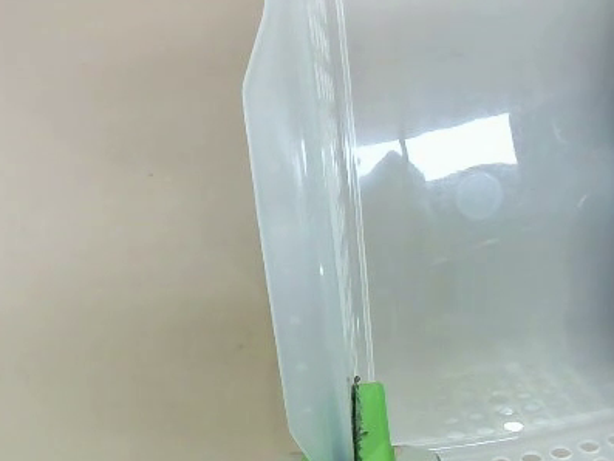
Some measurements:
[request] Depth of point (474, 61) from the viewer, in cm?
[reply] 18.5
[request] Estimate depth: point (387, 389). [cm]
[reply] 21.4
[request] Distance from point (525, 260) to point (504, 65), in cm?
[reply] 7.2
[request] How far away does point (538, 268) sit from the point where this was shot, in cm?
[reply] 19.9
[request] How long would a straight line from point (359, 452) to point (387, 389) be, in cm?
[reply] 10.3
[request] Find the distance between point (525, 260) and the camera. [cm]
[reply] 19.9
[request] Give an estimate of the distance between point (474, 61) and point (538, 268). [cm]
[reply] 8.0
